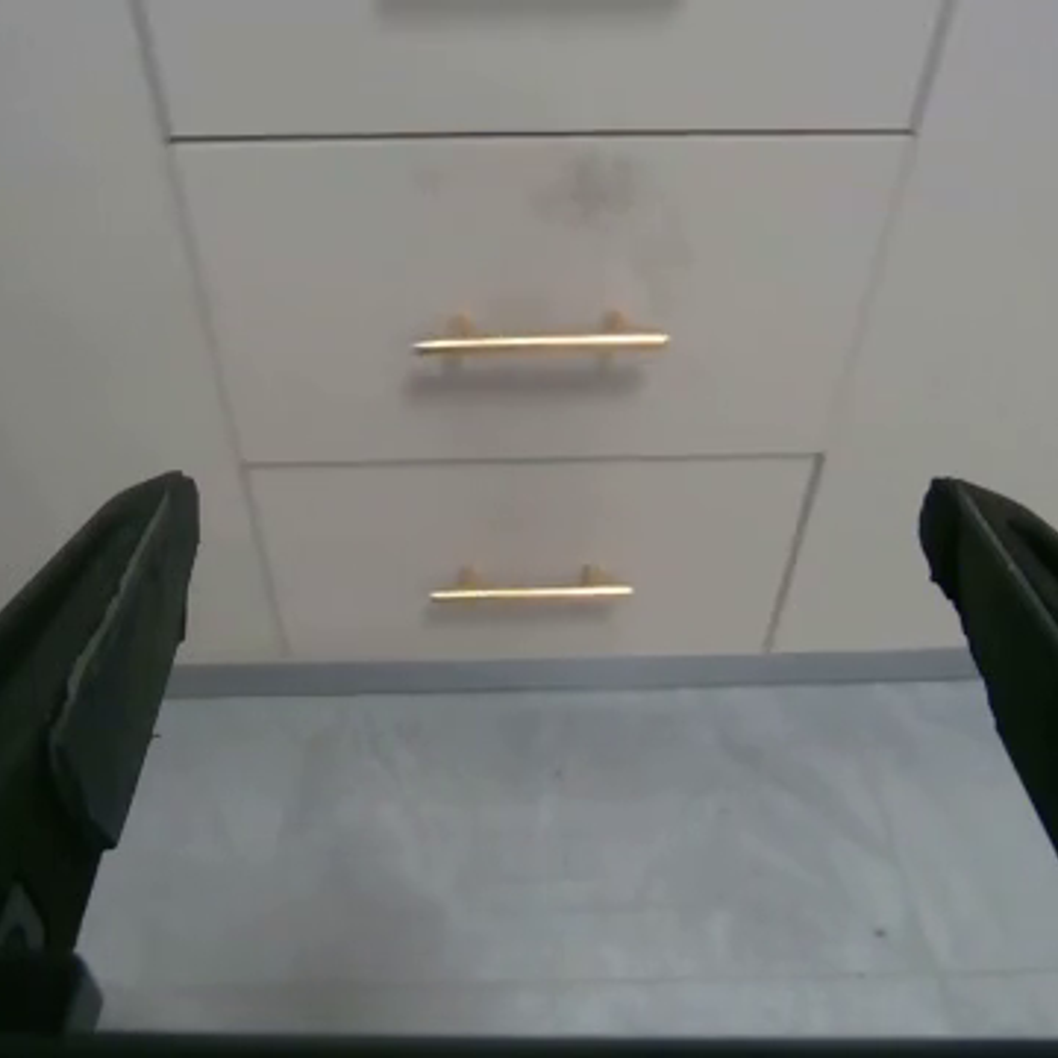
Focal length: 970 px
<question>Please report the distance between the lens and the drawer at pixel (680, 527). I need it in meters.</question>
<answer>0.692</answer>
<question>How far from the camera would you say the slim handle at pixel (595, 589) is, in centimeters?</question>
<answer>71.1</answer>
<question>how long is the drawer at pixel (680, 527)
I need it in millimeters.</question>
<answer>378</answer>
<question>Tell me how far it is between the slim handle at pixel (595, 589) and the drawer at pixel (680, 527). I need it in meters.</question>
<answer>0.077</answer>
